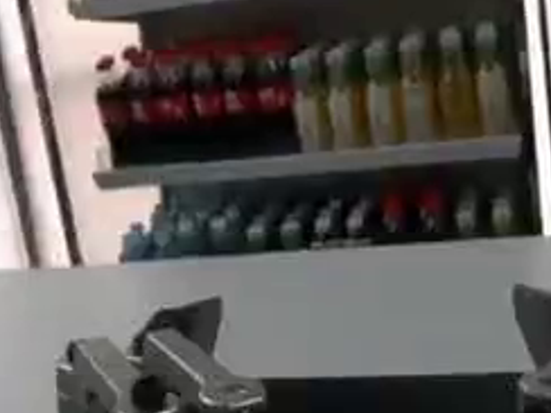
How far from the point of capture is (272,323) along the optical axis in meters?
0.566

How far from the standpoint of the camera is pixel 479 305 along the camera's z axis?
0.532 metres

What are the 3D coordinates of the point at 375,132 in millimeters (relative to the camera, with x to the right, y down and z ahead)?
(196, -144, 1431)

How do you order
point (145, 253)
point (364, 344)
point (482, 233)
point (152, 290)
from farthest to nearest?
point (145, 253) > point (482, 233) > point (152, 290) > point (364, 344)

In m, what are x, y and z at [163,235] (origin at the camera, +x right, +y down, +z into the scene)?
(-0.236, 0.061, 1.652)

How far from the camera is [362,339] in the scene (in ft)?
1.687

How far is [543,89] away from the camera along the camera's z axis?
119.9 cm

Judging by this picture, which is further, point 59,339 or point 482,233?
point 482,233

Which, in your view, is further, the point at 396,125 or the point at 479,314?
the point at 396,125

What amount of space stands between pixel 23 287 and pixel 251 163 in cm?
78.1

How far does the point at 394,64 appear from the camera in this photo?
4.663 ft

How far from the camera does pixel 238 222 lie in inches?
63.41

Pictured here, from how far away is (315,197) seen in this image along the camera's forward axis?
169.3 centimetres

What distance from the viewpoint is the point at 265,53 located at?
1491 mm

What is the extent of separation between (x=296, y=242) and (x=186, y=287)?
0.870m

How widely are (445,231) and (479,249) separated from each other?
0.810m

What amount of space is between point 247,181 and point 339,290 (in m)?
1.151

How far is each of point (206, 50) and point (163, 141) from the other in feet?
0.700

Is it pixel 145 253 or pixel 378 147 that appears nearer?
pixel 378 147

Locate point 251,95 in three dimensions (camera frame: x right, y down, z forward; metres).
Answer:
(-0.044, -0.222, 1.500)

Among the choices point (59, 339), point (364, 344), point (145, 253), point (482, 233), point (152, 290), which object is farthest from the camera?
point (145, 253)

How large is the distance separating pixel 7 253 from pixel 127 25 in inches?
35.26

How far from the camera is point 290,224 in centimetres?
155.1
